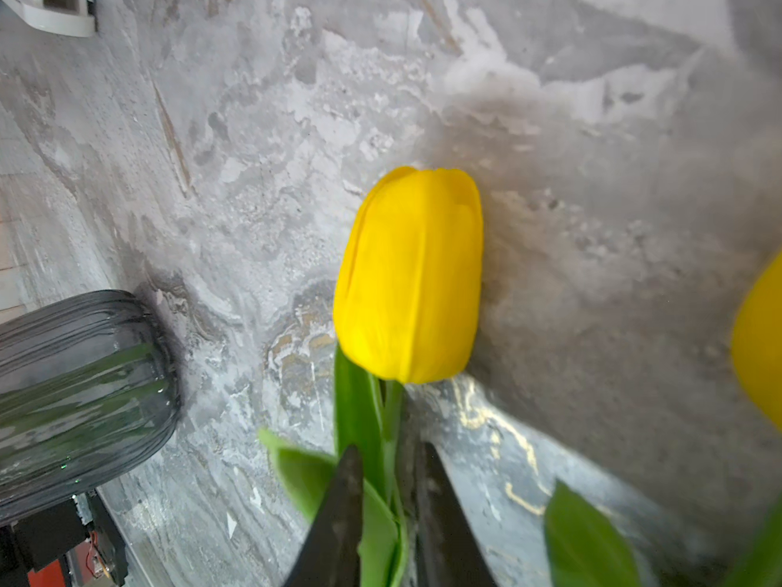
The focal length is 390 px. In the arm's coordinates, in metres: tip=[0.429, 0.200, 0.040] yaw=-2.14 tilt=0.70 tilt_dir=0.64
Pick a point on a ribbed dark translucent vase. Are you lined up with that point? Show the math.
Ribbed dark translucent vase: pixel (23, 414)
Going straight down, the gripper lands at: (445, 414)
Error right in the picture ≈ -0.191 m
Error up in the picture ≈ -0.049 m
Picture right, in the arm's axes = (cos(yaw), sin(yaw)) = (cos(-2.14), sin(-2.14)) = (-0.539, -0.842)
Picture up, in the arm's axes = (-sin(yaw), cos(yaw)) = (0.842, -0.539)
Move = error right · picture right + error up · picture up = -0.191 · (-0.539, -0.842) + (-0.049) · (0.842, -0.539) = (0.062, 0.187) m
Target = tip + move = (0.429, 0.200) + (0.062, 0.187) = (0.491, 0.387) m
Length of the move = √(0.062² + 0.187²) = 0.197 m
Lined up (within 0.02 m)? 0.197 ≥ 0.02, so no
